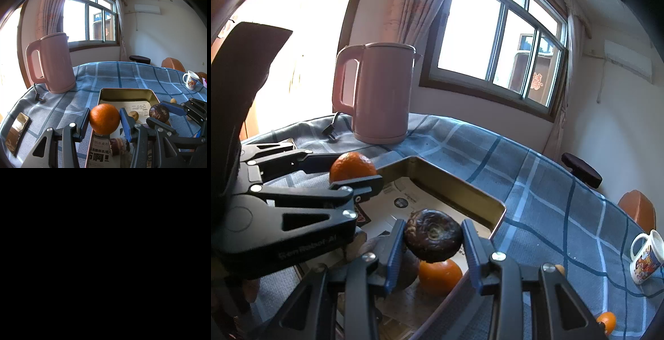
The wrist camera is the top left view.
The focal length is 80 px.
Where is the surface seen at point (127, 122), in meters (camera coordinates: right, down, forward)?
(0.026, 0.037, 0.082)

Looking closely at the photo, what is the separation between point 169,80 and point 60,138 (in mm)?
513

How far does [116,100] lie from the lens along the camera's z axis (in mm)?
232

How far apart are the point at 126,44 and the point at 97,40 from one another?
129.3 centimetres

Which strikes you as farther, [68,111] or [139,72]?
[139,72]

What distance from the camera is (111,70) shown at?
370mm

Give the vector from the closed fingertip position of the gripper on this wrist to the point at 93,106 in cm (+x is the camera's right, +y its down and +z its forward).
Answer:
(-3.1, 1.3, 8.9)

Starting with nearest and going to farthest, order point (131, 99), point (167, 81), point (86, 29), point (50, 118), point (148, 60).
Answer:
point (50, 118) → point (131, 99) → point (167, 81) → point (86, 29) → point (148, 60)

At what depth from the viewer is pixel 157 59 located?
6.326 feet

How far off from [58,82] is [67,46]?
14.5 cm

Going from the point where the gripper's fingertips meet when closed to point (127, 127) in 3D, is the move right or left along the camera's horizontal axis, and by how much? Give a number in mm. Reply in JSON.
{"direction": "right", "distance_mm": 25}

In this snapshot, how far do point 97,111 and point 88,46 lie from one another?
4.531ft

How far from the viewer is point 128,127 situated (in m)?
0.07

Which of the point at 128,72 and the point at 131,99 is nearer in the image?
the point at 131,99

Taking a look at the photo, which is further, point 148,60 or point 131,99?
point 148,60

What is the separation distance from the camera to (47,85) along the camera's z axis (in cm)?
25.7

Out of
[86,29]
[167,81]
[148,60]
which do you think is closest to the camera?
[167,81]

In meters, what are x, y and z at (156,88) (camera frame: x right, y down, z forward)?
(0.219, -0.002, 0.281)

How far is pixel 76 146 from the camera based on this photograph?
119mm

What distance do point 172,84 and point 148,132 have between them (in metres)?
0.41

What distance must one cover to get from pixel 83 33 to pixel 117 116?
1504 millimetres

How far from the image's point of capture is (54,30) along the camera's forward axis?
1.853ft

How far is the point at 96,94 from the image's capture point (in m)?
0.26

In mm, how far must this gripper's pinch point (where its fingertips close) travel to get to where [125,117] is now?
48

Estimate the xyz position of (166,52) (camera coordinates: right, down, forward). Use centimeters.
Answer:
(184.0, -109.3, 163.8)

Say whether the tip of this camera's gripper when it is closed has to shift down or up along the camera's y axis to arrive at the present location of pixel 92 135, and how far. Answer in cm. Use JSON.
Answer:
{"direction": "down", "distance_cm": 3.9}

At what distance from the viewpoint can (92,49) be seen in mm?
1325
